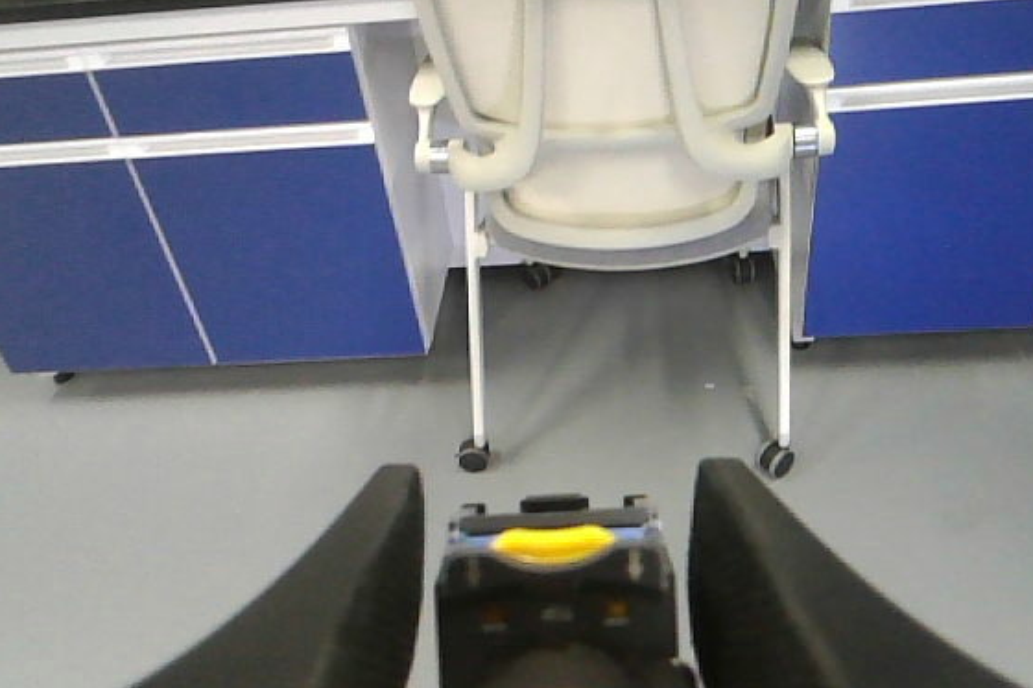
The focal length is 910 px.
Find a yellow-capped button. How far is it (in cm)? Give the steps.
Position in the image: (567, 548)
Edge pixels: (493, 548), (615, 541)
Span in pixels = √((615 - 493)² + (548 - 541)²) = 122 px
Actual span ≈ 1.4 cm
Distance from the camera = focal length · actual span / span in pixels = 910 · 1.4 / 122 = 10.4 cm
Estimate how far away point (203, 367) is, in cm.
186.9
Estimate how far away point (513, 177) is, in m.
1.226
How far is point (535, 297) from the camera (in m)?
1.933
